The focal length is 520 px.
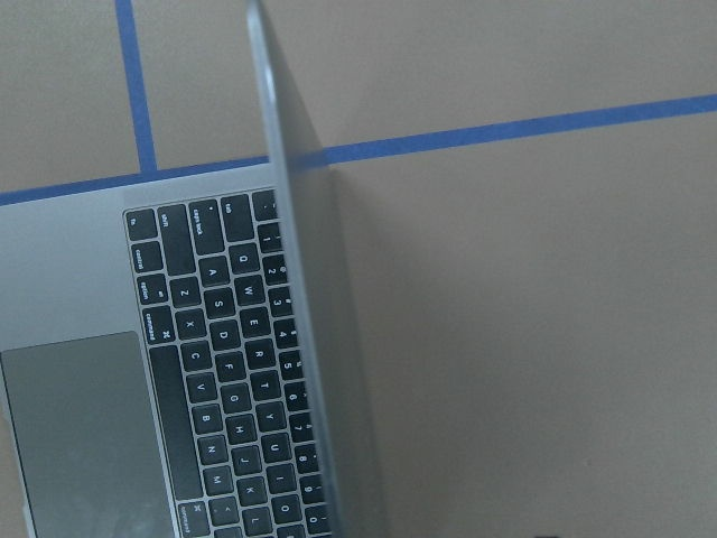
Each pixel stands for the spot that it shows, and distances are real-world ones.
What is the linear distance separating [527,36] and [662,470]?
276mm

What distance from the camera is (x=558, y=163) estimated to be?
0.31 m

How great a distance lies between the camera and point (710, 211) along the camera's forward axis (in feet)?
1.02

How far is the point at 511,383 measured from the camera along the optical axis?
1.046 feet

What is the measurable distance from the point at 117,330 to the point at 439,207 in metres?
0.21

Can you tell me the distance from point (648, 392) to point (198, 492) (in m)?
0.28

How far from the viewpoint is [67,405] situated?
0.31m

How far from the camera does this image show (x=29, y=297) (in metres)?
0.31

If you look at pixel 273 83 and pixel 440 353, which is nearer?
pixel 273 83

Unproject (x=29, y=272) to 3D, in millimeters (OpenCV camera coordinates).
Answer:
(-196, 1, 310)

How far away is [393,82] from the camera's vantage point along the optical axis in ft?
1.02

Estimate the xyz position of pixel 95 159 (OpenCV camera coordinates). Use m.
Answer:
(-0.158, -0.067, 0.312)

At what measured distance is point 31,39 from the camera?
0.31m

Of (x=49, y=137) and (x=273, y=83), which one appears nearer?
(x=273, y=83)

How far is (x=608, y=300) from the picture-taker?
315 millimetres

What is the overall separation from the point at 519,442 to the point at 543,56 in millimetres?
233

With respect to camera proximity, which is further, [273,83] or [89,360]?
[89,360]

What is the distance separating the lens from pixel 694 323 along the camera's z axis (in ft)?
1.03

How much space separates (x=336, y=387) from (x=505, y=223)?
8.64 inches

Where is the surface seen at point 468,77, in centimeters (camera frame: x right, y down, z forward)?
(6.6, -11.5, 31.0)

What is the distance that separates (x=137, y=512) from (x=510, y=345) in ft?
0.81
